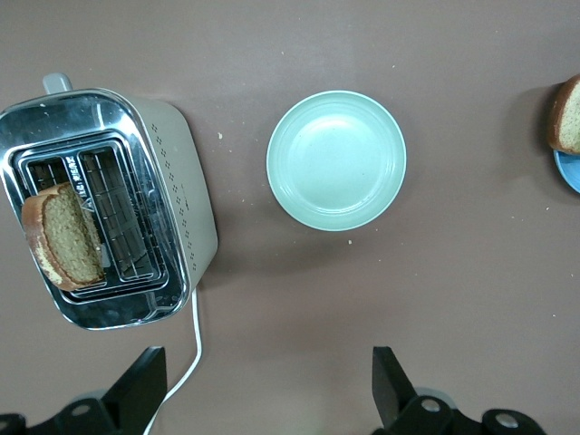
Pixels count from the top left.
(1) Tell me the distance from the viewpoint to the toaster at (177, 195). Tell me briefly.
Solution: Roughly 38.3 cm.
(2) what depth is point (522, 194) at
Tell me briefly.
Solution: Close to 54.0 cm.
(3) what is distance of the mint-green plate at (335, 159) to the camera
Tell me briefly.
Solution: Maybe 51.8 cm.
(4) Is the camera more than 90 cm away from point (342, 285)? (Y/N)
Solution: N
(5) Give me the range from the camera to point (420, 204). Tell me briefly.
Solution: Around 54.2 cm.
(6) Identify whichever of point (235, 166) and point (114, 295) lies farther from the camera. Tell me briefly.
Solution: Point (235, 166) is deeper.
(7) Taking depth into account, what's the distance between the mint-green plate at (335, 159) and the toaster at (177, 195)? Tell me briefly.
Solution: They're about 24.0 cm apart.
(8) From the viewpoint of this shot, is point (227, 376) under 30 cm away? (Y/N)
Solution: N
